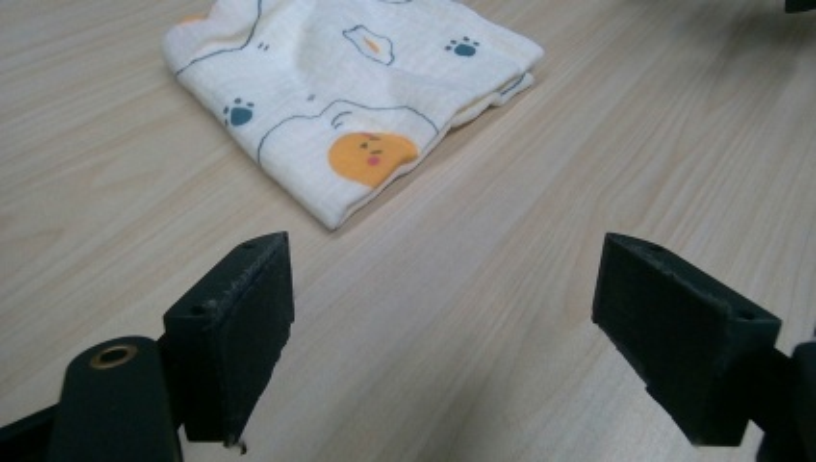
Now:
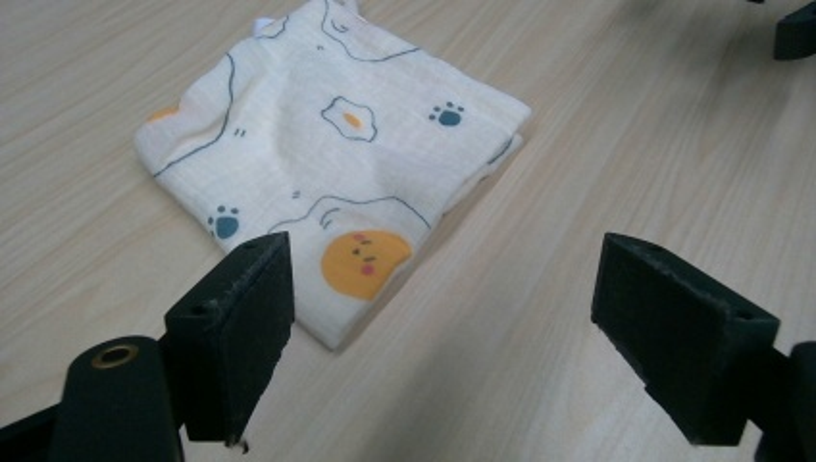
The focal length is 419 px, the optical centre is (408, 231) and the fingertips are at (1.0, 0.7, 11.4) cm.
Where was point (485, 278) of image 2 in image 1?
[489, 187]
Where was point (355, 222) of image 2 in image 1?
[365, 125]
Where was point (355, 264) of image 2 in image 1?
[361, 155]
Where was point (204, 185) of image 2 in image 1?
[224, 81]
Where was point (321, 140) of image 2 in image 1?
[341, 53]
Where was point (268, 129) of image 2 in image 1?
[290, 48]
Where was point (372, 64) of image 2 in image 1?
[395, 5]
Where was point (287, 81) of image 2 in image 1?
[314, 9]
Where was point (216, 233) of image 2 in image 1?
[230, 121]
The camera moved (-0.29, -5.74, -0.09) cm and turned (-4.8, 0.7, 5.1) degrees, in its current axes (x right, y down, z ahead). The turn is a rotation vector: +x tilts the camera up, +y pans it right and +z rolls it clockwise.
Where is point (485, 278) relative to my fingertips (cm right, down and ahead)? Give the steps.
Match in image 1: (489, 187)
Lens distortion: small
Without the rotation = (489, 187) rotated by (4.8, -0.7, -5.1) degrees = (479, 144)
Disparity in y = 144 - 278 = -134 px
Pixels from centre = 144 - 231 = -87 px
Depth = (focal length · move down - pixels from centre · move ahead) / disparity = (419 · (-5.74) - (-87) · (-0.09)) / (-134) = (-2405.06 - 7.83) / (-134) = -2412.89 / (-134) = 18.0 cm
Right of the camera = (x - centre x) · depth / focal length = (485 - 408) · 18.0 / 419 = 3.3 cm
Down from the camera = (y - centre y) · depth / focal length = (278 - 231) · 18.0 / 419 = 2.0 cm
Offset = (right, down, depth) - fingertips = (3.3, 2.0, 18.0) - (1.0, 0.7, 11.4) = (2.3, 1.3, 6.6) cm
Between the fingers? no
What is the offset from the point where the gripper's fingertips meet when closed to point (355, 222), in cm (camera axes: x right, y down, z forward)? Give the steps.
Match in image 1: (365, 125)
Lens distortion: small
Without the rotation = (365, 125) rotated by (4.8, -0.7, -5.1) degrees = (348, 91)
Disparity in y = 91 - 222 = -131 px
Pixels from centre = 91 - 231 = -140 px
Depth = (focal length · move down - pixels from centre · move ahead) / disparity = (419 · (-5.74) - (-140) · (-0.09)) / (-131) = (-2405.06 - 12.6) / (-131) = -2417.66 / (-131) = 18.5 cm
Right of the camera = (x - centre x) · depth / focal length = (355 - 408) · 18.5 / 419 = -2.3 cm
Down from the camera = (y - centre y) · depth / focal length = (222 - 231) · 18.5 / 419 = -0.4 cm
Offset = (right, down, depth) - fingertips = (-2.3, -0.4, 18.5) - (1.0, 0.7, 11.4) = (-3.3, -1.1, 7.1) cm
Between the fingers? no
